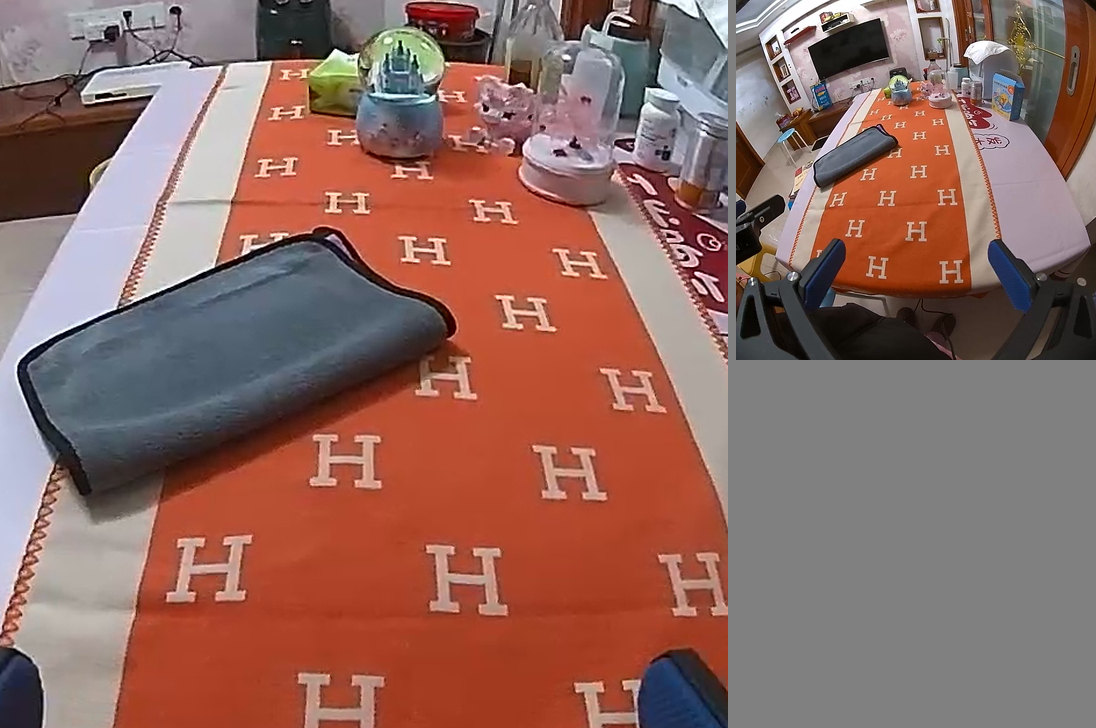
camera-to-grey towel at (220, 355) distance (meters):
0.526
direct distance the surface at (181, 713)–the orange H-patterned table runner at (453, 573) (meters):
0.175
depth at the surface at (563, 116) (meters):
0.740
